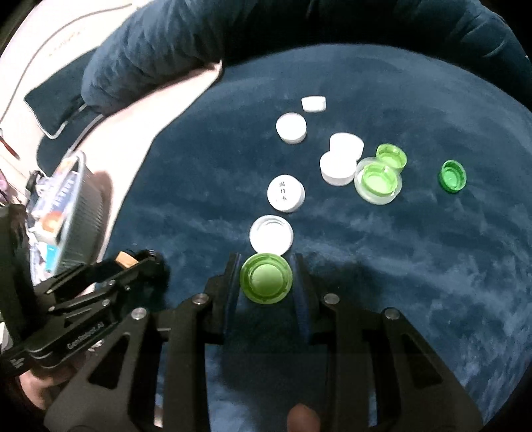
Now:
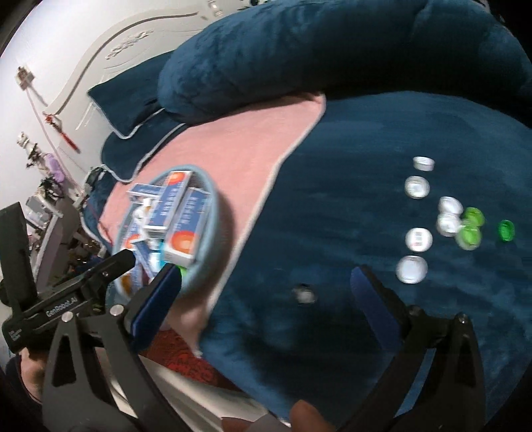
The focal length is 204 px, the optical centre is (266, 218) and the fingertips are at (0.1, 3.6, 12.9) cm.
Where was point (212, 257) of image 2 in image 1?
[80, 235]
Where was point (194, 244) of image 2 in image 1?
[59, 223]
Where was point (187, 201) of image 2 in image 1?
[65, 184]
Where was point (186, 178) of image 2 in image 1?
[70, 165]
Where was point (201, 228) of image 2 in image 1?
[68, 209]
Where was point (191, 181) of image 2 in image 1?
[73, 167]
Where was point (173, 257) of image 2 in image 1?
[43, 237]
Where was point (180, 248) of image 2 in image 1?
[48, 228]
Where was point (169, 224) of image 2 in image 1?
[46, 207]
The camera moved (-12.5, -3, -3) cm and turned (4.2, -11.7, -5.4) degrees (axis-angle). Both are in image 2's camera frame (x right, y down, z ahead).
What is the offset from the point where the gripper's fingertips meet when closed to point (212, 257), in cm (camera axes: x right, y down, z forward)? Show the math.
In image 1: (80, 235)
Lens distortion: too large to triangulate
Estimated depth ≈ 23.6 cm
Right of the camera ≈ -6.5 cm
Down from the camera ≈ 4.7 cm
Offset = (right, down, depth) − fingertips = (-6.5, 4.7, 23.6) − (0.1, 3.6, 12.9) = (-6.6, 1.1, 10.7) cm
Between the fingers? no
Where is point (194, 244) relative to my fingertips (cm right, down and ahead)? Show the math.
In image 1: (59, 223)
Lens distortion: too large to triangulate
Estimated depth ≈ 21.7 cm
Right of the camera ≈ -8.1 cm
Down from the camera ≈ 2.8 cm
Offset = (right, down, depth) − fingertips = (-8.1, 2.8, 21.7) − (0.1, 3.6, 12.9) = (-8.2, -0.8, 8.8) cm
Between the fingers? no
